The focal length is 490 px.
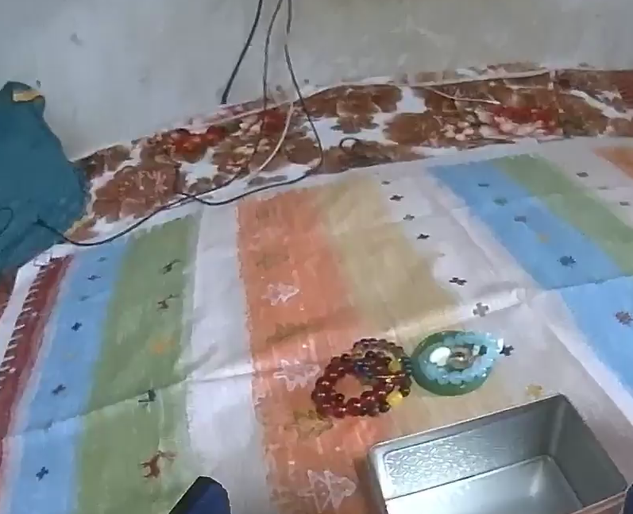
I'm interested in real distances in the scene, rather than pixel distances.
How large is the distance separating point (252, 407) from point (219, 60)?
864 millimetres

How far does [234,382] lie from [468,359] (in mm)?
213

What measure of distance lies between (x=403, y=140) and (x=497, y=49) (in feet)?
1.385

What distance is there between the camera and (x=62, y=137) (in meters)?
1.056

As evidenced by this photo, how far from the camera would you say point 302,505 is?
0.311 metres

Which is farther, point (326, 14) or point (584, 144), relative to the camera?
point (326, 14)

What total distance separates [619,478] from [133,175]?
0.954 metres

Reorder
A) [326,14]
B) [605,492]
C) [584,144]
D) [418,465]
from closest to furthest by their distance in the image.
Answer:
1. [605,492]
2. [418,465]
3. [584,144]
4. [326,14]

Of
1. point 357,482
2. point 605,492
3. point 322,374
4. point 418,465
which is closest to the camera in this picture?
point 605,492

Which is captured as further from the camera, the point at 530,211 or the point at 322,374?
the point at 530,211

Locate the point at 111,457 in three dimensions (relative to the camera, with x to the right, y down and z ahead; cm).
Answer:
(-19.1, 16.4, 38.3)

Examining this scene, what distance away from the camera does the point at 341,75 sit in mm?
1078

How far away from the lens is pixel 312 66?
106.2cm

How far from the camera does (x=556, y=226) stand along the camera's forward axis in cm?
58.6

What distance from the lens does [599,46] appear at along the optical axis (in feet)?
3.451

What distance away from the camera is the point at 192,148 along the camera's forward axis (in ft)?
3.259

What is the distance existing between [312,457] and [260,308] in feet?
0.700

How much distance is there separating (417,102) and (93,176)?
69.9cm

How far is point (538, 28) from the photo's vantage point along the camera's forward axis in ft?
3.396

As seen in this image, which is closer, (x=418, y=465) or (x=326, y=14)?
(x=418, y=465)

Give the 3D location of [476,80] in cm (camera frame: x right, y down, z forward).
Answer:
(34.6, -42.1, 104.1)

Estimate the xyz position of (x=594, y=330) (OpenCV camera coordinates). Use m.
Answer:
(0.265, 0.065, 0.410)

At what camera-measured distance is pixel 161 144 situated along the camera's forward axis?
1.022 meters
